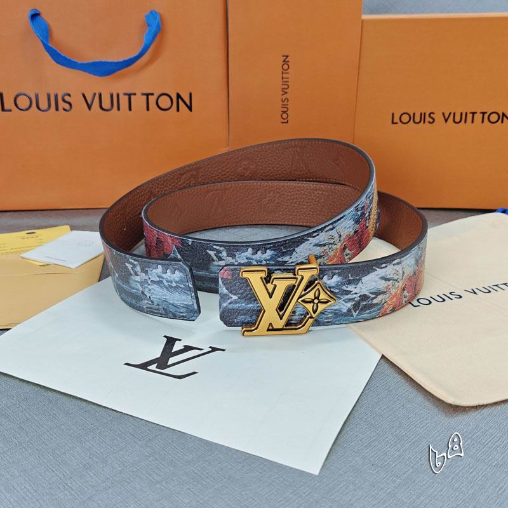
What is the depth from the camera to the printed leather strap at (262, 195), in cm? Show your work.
Edges: (104, 250), (427, 222)
Actual size across the line of sight ~ 23.3 cm
Apparent size = sqrt((427 - 104)**2 + (250 - 222)**2) = 324 px
Focal length ~ 610 px
Depth = focal length * actual size / apparent size = 610 * 23.3 / 324 = 43.9 cm
